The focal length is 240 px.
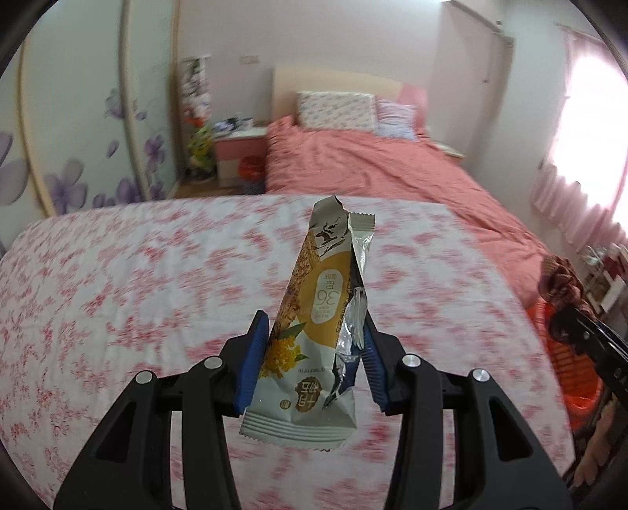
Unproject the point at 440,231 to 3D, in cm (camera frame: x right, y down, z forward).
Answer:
(23.7, -4.7, 40.3)

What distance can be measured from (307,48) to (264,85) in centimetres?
51.6

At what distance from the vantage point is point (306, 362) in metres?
0.087

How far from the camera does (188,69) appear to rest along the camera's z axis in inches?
53.07

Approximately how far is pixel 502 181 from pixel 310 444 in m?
3.268

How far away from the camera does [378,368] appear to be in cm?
7.7

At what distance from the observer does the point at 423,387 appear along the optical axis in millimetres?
61

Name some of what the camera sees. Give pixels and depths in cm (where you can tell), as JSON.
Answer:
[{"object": "floral cloth", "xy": [137, 283], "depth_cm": 25.5}, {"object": "scrunchie", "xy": [561, 286]}, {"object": "torn snack wrapper", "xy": [318, 326], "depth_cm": 9.5}, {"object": "pink nightstand", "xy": [240, 157], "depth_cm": 178.1}]

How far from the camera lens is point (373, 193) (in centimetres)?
104.4

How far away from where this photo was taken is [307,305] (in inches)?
4.01

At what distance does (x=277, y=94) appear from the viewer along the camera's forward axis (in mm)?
1713

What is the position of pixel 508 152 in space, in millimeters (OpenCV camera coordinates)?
(2336, -1248, 1979)

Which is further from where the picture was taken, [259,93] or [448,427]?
[259,93]

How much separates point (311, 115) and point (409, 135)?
93.2 cm

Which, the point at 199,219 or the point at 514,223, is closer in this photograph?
the point at 199,219

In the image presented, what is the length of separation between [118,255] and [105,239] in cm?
7.5

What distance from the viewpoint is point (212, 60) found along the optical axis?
1.437 meters

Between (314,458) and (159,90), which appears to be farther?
(159,90)
